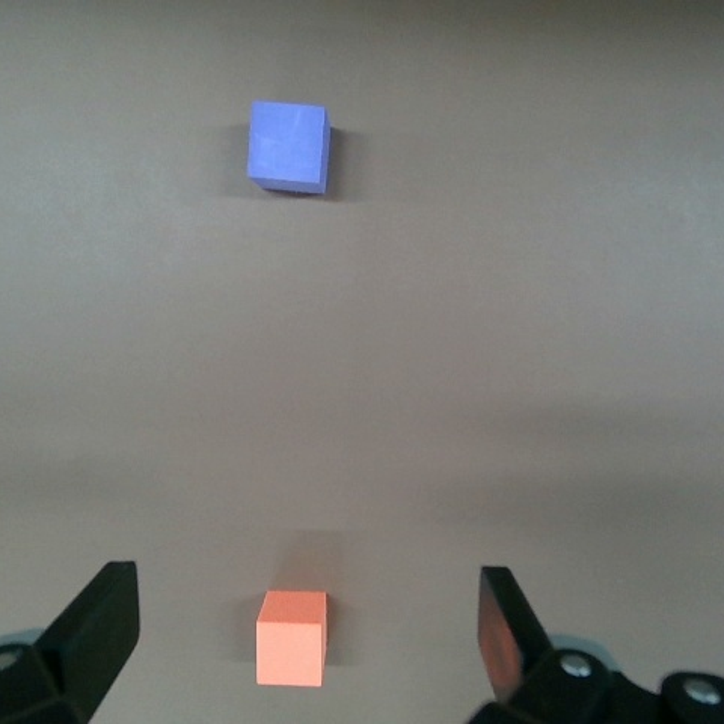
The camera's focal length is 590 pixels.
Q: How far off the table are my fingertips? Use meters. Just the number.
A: 0.391
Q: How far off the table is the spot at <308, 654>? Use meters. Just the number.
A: 0.054
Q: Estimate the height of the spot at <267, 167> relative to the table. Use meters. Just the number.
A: 0.058
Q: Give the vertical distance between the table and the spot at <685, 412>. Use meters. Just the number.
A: 0.000
